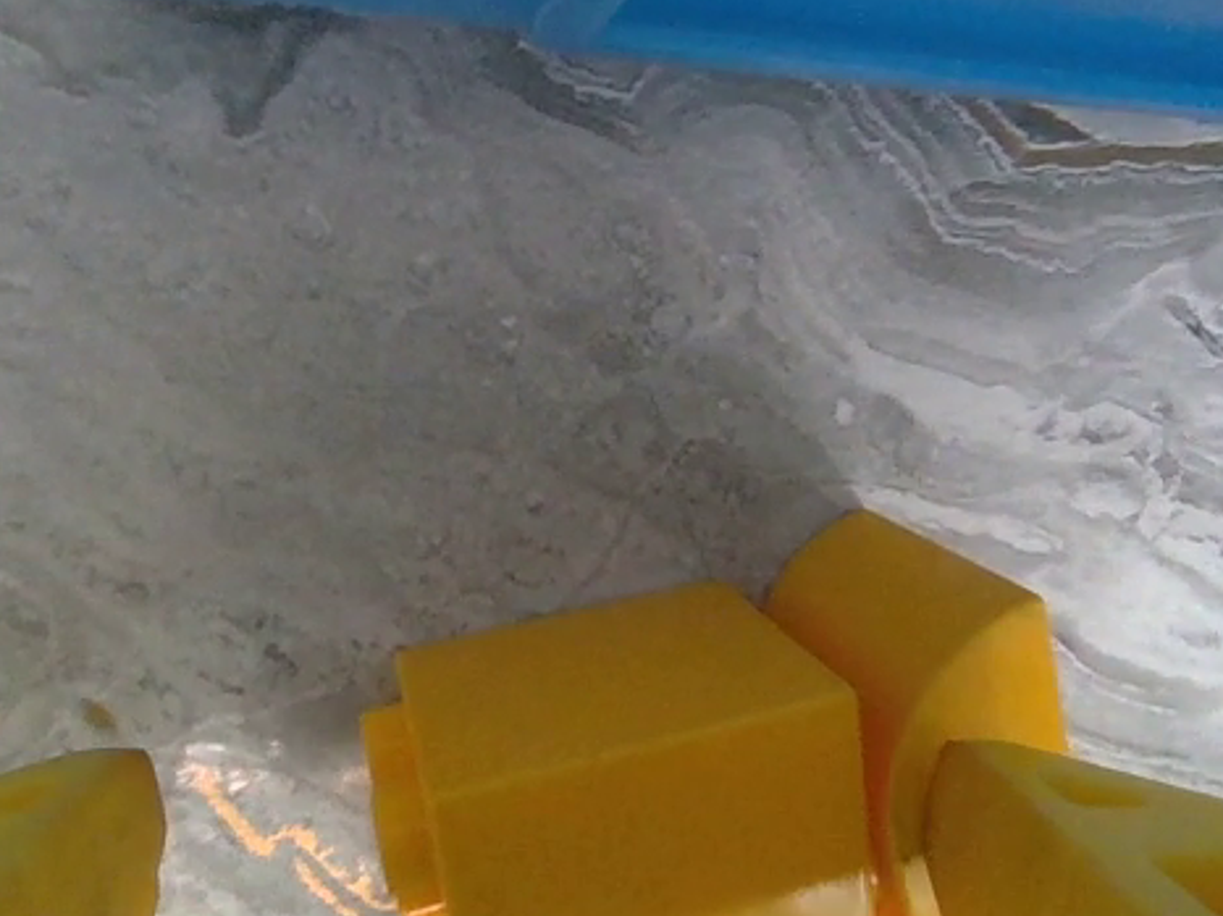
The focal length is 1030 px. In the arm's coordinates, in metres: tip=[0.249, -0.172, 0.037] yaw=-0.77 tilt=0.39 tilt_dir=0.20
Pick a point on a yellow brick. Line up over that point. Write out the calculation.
Yellow brick: at (631, 759)
Where the gripper would land: (539, 803)
Gap right in the picture ≈ 0.006 m
Gap up in the picture ≈ 0.006 m
Picture right, in the arm's axes = (cos(yaw), sin(yaw)) = (cos(-0.77), sin(-0.77)) = (0.718, -0.696)
Picture up, in the arm's axes = (-sin(yaw), cos(yaw)) = (0.696, 0.718)
Move = gap right × picture right + gap up × picture up = 0.006 × (0.718, -0.696) + 0.006 × (0.696, 0.718) = (0.008, 0.000) m
Target = tip + move = (0.249, -0.172) + (0.008, 0.000) = (0.257, -0.172) m
Length of the move = √(0.008² + 0.000²) = 0.008 m
Lined up already (within 0.02 m)? 0.008 < 0.02, so yes
